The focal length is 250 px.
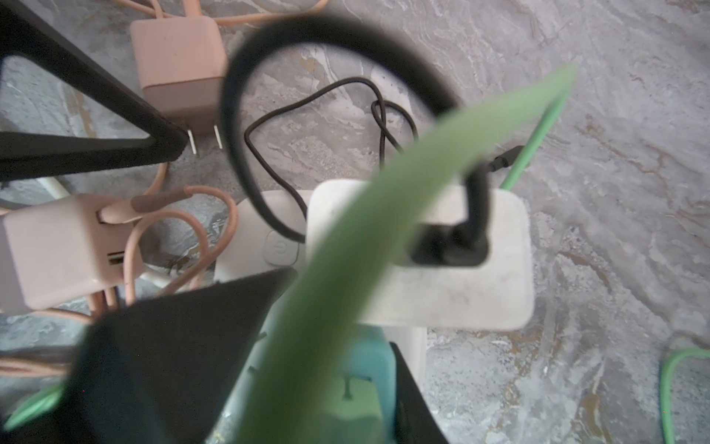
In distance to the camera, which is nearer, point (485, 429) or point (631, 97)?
point (485, 429)

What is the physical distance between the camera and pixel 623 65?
0.166m

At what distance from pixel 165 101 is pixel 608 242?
26.7 cm

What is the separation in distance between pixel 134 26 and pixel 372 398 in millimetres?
182

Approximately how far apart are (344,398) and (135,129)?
0.560 feet

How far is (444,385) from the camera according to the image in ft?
0.469

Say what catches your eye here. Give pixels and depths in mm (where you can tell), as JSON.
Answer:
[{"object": "white adapter", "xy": [442, 291]}, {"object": "blurred green cable", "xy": [422, 161]}, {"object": "teal plug", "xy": [361, 387], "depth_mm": 67}]

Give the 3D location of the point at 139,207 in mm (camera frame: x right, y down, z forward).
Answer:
(-91, -4, 114)

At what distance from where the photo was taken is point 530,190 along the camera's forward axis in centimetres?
15.6

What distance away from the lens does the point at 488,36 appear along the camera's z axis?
0.163m

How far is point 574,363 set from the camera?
0.149 meters

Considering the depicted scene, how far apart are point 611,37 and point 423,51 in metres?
0.131

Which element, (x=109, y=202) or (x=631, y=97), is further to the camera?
(x=631, y=97)

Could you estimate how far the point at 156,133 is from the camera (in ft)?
0.370

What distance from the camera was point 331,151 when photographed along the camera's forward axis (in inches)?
5.91

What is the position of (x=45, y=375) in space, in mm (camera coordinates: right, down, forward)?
(-155, 78, 131)

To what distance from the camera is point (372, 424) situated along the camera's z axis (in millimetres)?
59

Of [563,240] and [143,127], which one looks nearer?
[143,127]
